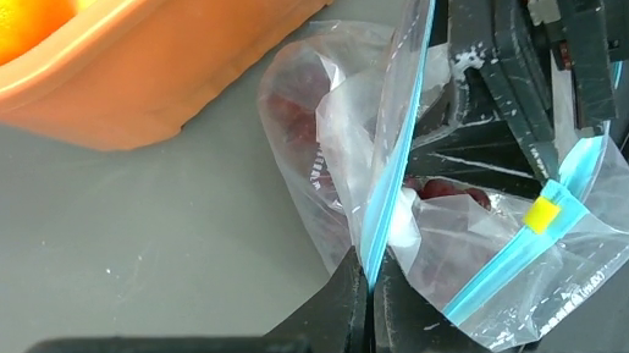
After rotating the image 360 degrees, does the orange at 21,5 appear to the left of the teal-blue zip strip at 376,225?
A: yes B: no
A
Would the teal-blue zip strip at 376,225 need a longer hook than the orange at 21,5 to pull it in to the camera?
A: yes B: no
B
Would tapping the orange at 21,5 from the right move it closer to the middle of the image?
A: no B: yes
A
